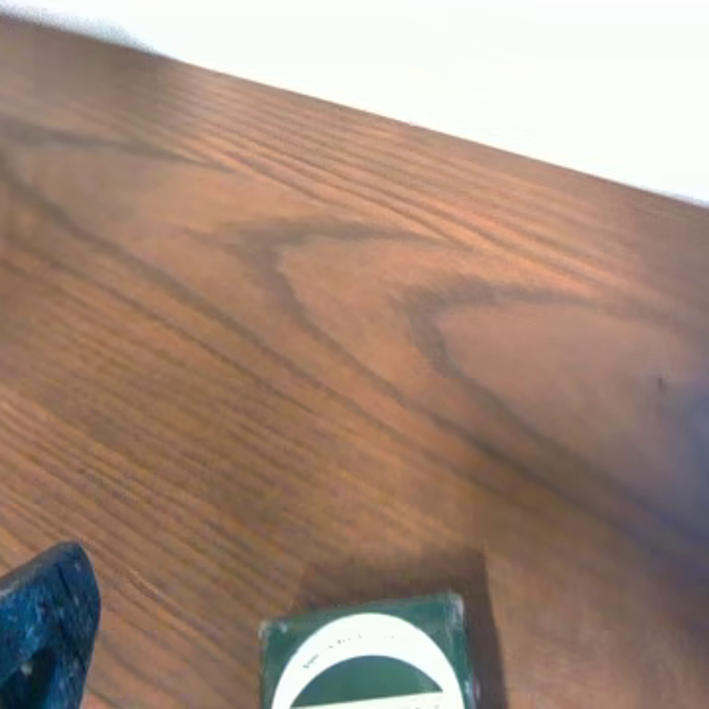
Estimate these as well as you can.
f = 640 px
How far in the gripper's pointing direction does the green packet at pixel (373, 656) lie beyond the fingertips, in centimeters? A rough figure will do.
6
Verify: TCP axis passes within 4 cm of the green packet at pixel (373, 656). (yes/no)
no
